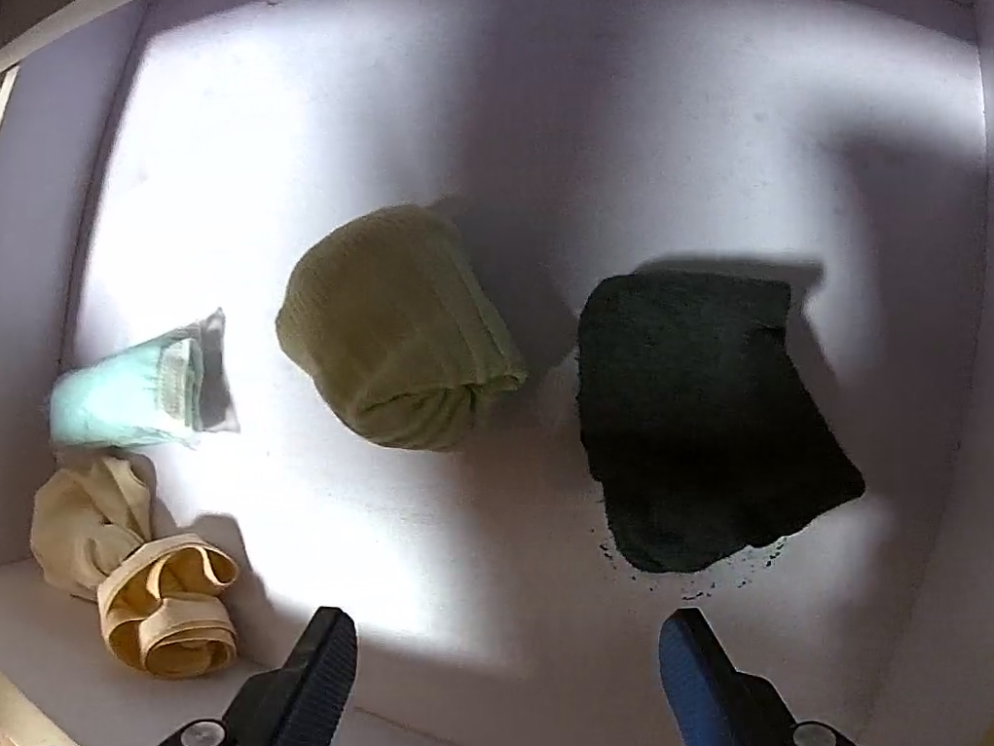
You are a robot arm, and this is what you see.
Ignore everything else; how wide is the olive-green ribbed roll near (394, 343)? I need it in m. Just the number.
0.053
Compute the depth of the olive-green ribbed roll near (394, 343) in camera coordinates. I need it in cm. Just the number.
15.1
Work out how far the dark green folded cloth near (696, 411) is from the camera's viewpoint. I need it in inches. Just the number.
5.6
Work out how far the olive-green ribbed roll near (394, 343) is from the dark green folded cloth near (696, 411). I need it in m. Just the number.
0.078
